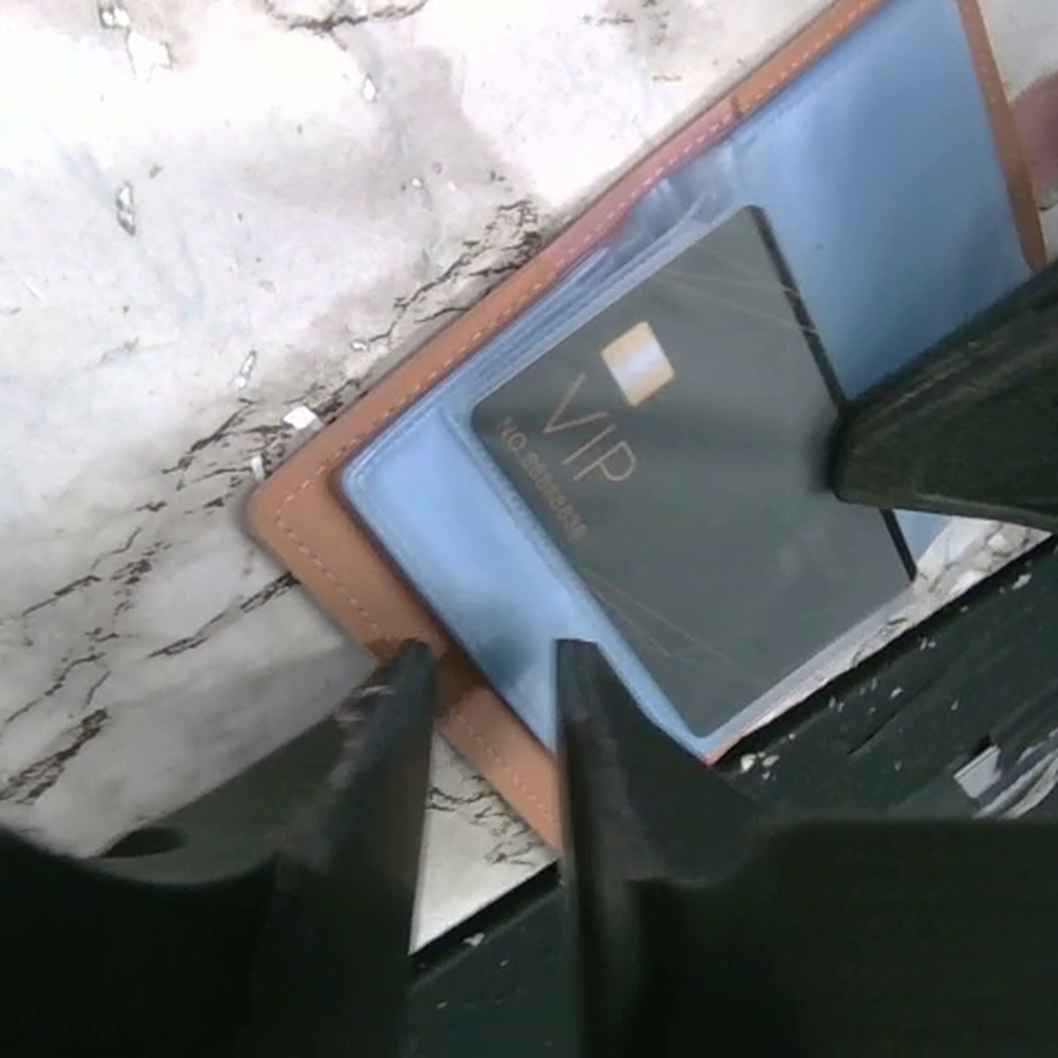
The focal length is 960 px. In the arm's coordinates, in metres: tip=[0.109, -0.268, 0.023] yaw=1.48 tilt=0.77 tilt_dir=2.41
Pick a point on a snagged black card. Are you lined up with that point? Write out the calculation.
Snagged black card: at (655, 430)
Spot straight below the gripper: (472, 642)
Error right in the picture ≈ 0.032 m
Error up in the picture ≈ 0.033 m
Picture right, in the arm's axes = (cos(yaw), sin(yaw)) = (cos(1.48), sin(1.48)) = (0.091, 0.996)
Picture up, in the arm's axes = (-sin(yaw), cos(yaw)) = (-0.996, 0.091)
Move = error right · picture right + error up · picture up = 0.032 · (0.091, 0.996) + 0.033 · (-0.996, 0.091) = (-0.030, 0.035) m
Goal = tip + move = (0.109, -0.268) + (-0.030, 0.035) = (0.079, -0.233) m
Distance to move = √((-0.030)² + 0.035²) = 0.046 m
Lined up (within 0.02 m)? 0.046 ≥ 0.02, so no
